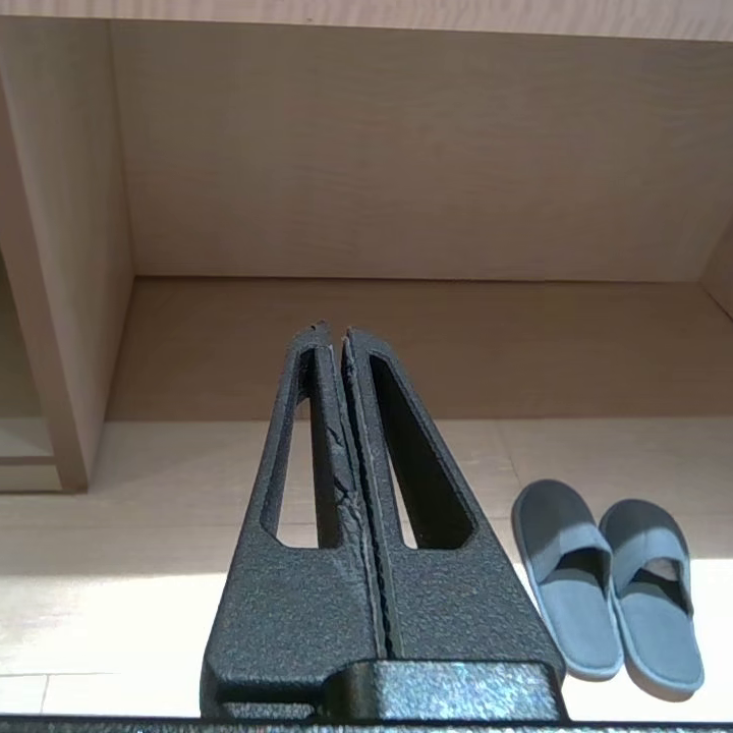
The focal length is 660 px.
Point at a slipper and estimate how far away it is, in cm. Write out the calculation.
Location: (562, 543)
Edge pixels: (542, 479), (606, 678)
Size in the image = √((606 - 542)² + (678 - 479)²) = 209 px
Actual size ≈ 26.2 cm
Depth = focal length · actual size / size in the image = 660 · 26.2 / 209 = 82.7 cm
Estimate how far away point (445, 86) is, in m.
1.092
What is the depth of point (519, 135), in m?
1.152
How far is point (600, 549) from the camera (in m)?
0.794
